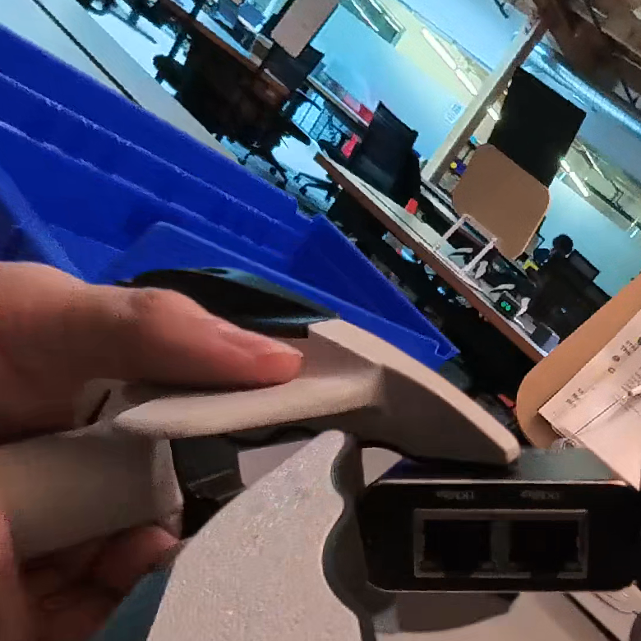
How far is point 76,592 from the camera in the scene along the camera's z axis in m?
0.162

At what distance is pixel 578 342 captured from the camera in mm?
556

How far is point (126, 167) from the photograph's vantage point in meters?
0.567

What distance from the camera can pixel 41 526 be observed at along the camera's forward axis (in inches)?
6.01

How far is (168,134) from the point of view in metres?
0.570
